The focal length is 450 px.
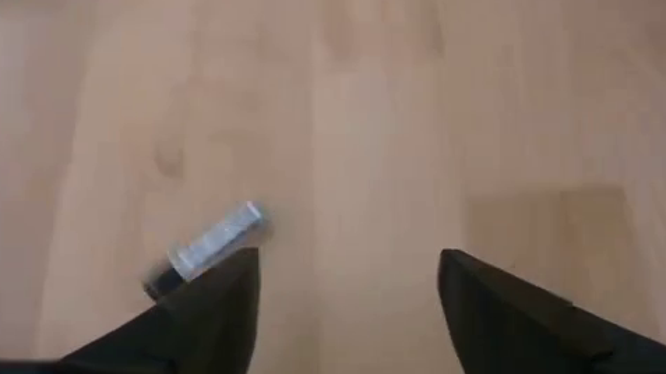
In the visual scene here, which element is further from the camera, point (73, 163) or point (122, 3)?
point (122, 3)

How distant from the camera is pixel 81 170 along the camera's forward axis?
0.513ft

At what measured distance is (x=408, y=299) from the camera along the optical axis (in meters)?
0.130

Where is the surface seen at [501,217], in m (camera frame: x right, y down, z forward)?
(0.050, 0.009, 0.135)

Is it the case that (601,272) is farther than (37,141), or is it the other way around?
(37,141)

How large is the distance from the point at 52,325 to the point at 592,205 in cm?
16.9

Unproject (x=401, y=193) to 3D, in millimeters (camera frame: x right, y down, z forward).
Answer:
(21, 2, 141)

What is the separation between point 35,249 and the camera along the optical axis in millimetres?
149

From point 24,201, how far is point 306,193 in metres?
0.101

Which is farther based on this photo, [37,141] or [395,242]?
[37,141]

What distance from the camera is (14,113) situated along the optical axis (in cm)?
16.8

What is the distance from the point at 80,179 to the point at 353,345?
109 mm

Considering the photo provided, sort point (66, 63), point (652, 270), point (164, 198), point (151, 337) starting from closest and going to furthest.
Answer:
point (151, 337) → point (652, 270) → point (164, 198) → point (66, 63)

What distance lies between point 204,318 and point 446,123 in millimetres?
105

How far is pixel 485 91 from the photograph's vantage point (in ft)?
0.488

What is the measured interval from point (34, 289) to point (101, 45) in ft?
0.310

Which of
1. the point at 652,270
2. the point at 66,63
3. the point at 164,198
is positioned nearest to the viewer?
the point at 652,270

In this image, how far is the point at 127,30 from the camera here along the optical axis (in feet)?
0.574

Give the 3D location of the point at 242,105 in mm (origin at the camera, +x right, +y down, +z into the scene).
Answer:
(-32, -29, 158)

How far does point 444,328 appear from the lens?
4.97 inches

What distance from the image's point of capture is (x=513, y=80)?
149 mm

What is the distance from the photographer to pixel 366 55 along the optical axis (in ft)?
0.520
